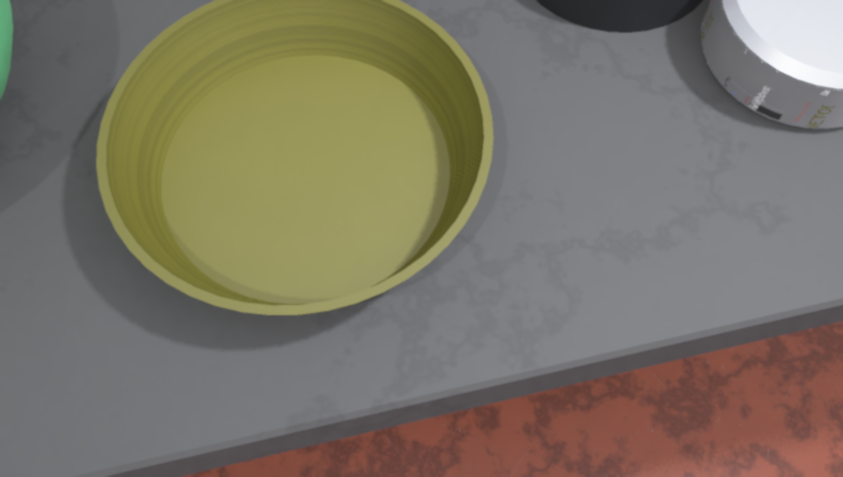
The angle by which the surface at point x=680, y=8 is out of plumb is 0 degrees.
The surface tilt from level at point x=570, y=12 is 90 degrees.
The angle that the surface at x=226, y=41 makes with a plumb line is 23 degrees.
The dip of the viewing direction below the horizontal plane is 64 degrees.
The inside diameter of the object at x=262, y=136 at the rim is 0.139 meters.
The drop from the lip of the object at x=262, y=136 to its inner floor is 0.029 meters.
